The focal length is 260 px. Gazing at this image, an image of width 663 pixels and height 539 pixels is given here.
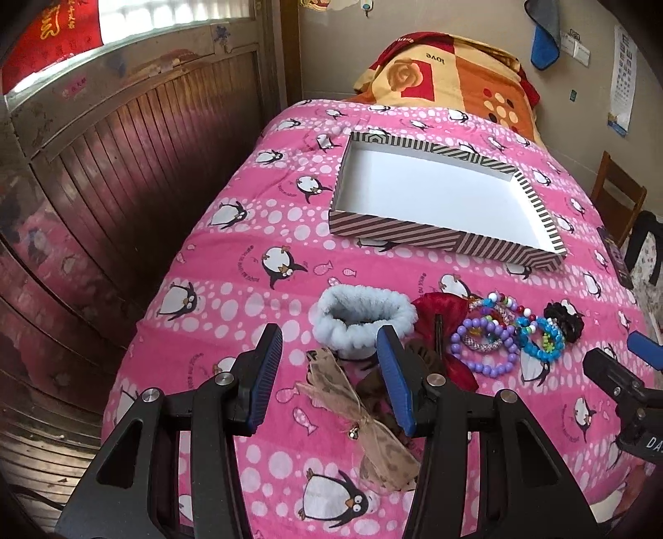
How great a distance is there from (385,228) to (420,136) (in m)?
0.32

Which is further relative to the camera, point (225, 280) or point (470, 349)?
point (225, 280)

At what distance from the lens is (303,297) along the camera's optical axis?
238mm

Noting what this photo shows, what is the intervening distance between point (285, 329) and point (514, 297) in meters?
0.26

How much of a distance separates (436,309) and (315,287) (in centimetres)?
11.8

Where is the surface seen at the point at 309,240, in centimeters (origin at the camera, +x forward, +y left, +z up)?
(29.2, 2.1, 3.6)

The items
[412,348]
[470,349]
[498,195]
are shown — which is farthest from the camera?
[498,195]

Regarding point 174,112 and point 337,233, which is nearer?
point 337,233

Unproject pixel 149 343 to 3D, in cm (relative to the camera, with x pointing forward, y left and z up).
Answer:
(20.7, 18.2, -7.3)

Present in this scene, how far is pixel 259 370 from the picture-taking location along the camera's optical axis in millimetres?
83

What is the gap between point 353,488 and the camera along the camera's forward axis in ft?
0.47

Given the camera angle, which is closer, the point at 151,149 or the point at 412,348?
the point at 412,348

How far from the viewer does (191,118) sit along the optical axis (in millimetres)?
377

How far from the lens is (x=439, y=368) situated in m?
0.17

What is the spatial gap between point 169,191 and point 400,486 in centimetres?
51.7

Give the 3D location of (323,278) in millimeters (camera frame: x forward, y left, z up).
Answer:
(261, 5, -7)

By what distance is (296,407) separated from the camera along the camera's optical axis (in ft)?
0.61

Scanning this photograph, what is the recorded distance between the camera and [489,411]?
62mm

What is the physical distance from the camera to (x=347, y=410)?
161 millimetres

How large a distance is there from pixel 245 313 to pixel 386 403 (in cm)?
15.0

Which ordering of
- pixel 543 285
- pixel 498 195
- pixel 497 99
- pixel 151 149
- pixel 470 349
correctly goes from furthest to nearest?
1. pixel 497 99
2. pixel 498 195
3. pixel 151 149
4. pixel 543 285
5. pixel 470 349

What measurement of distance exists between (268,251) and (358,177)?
0.600 feet

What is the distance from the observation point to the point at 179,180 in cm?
40.1
